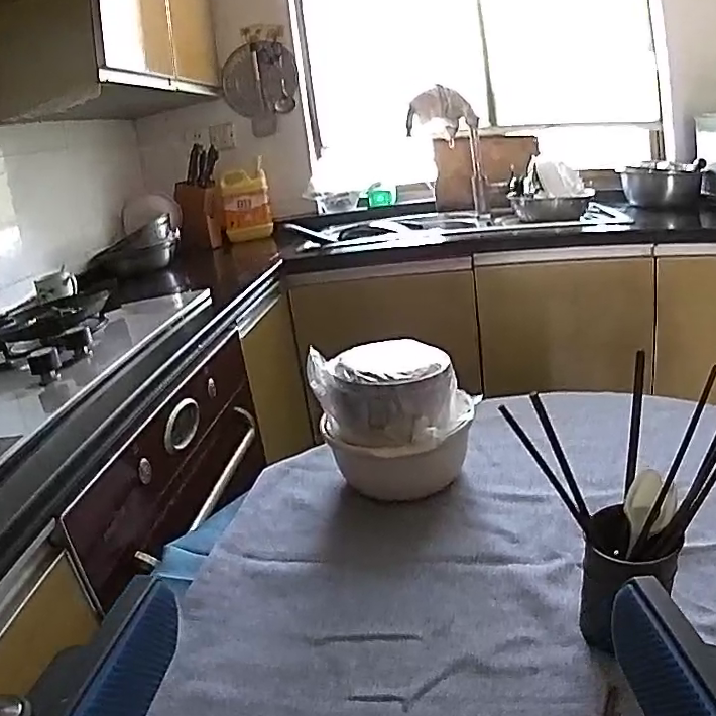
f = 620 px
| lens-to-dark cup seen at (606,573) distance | 435 millimeters |
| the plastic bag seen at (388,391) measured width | 154 millimeters |
